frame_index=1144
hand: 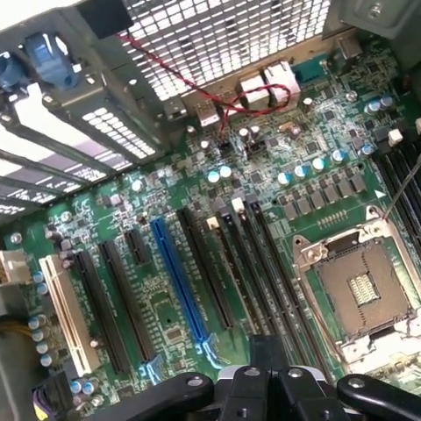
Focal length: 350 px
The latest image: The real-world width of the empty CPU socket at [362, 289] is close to 4.9 centimeters.
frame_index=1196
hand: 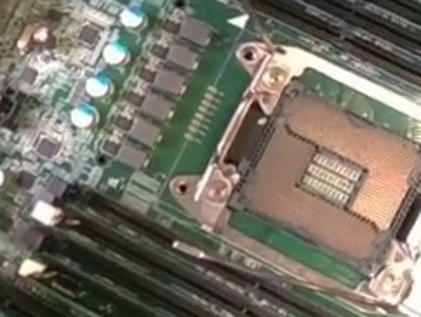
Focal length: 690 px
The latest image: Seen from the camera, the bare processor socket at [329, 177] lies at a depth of 25.3 centimeters.
